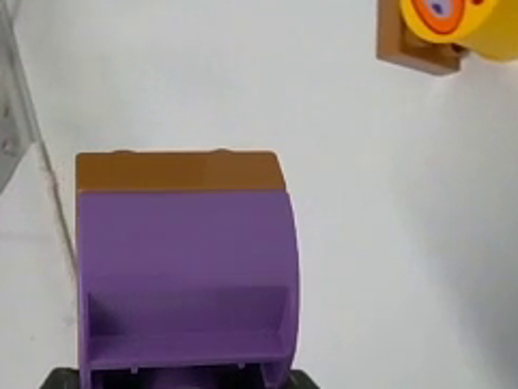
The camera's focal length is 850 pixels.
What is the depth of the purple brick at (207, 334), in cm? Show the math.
Real size ≈ 3.0 cm
Edges: (79, 337), (294, 333)
Size in pixels = √((294 - 79)² + (337 - 333)²) = 215 px
Distance from the camera = focal length × real size / size in pixels = 850 × 3.0 / 215 = 11.9 cm
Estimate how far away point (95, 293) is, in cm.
11.5
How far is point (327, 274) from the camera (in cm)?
32.6
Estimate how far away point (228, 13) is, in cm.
38.3
